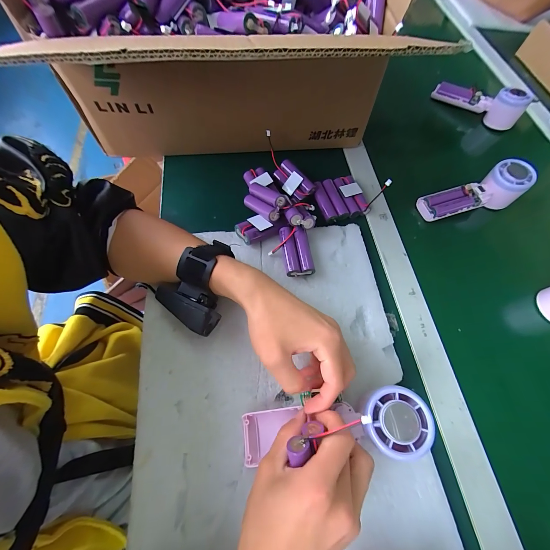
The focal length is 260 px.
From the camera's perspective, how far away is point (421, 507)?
23.8 cm

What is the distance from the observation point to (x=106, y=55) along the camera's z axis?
0.198 metres

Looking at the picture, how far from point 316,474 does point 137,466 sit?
0.548 ft

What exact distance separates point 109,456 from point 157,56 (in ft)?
1.471

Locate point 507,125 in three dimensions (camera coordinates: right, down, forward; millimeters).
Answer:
(457, -295, 514)

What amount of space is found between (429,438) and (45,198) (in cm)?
38.6

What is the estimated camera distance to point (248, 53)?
0.211 metres

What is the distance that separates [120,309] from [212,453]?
322 mm

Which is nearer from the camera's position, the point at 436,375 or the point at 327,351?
the point at 327,351

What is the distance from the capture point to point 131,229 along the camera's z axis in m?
0.285

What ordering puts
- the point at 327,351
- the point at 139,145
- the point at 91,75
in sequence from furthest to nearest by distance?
the point at 139,145, the point at 91,75, the point at 327,351

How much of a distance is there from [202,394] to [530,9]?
1.281 m

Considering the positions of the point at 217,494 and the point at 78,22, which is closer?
the point at 217,494

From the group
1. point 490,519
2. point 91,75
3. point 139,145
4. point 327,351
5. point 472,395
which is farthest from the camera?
point 472,395

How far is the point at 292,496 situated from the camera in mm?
178

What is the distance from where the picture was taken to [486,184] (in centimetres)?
40.7

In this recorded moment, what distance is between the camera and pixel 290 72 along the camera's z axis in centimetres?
26.7

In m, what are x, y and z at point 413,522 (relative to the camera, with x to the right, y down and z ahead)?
(0.123, 0.219, 0.233)

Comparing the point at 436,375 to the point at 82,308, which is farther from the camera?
the point at 82,308

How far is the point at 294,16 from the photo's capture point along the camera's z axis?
0.307 metres

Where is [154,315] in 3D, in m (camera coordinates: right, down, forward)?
(-0.137, 0.046, 0.299)

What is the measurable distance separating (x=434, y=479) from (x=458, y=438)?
5.5 centimetres

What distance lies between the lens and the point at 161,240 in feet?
0.926
